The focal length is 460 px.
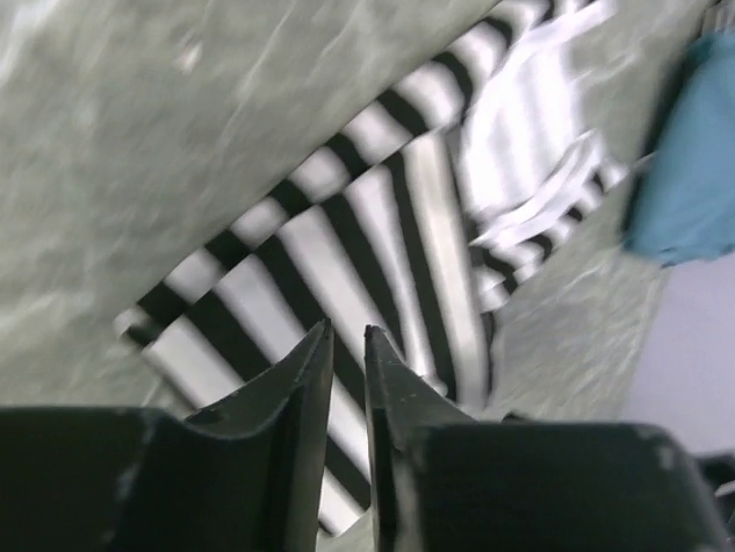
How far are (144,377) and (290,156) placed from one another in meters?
0.127

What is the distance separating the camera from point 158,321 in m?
0.210

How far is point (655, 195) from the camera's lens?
41.4 cm

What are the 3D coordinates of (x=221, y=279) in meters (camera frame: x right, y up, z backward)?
(-0.066, -0.002, -0.203)

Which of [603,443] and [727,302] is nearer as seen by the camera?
[603,443]

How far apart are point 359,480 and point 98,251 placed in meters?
0.208

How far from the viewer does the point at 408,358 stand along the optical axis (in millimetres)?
294

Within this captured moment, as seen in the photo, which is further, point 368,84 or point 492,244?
point 492,244

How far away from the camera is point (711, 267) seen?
561 mm

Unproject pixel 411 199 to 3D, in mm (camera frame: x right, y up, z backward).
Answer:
(24, 42, -252)

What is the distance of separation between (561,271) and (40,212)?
0.386m

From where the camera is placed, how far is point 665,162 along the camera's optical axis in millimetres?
404

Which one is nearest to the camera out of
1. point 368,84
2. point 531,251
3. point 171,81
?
point 171,81

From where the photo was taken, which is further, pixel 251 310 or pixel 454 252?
pixel 454 252

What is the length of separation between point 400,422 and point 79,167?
16.9 centimetres

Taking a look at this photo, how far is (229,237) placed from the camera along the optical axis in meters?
0.218

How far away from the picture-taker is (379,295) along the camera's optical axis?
260mm

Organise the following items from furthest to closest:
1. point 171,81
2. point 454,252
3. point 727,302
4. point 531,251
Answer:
point 727,302
point 531,251
point 454,252
point 171,81

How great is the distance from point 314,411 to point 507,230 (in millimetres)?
276

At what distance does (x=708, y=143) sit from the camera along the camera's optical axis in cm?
39.4

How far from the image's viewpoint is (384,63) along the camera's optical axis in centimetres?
24.0

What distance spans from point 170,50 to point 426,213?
150mm

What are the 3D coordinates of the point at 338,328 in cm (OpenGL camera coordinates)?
(-1.6, -2.9, -24.9)
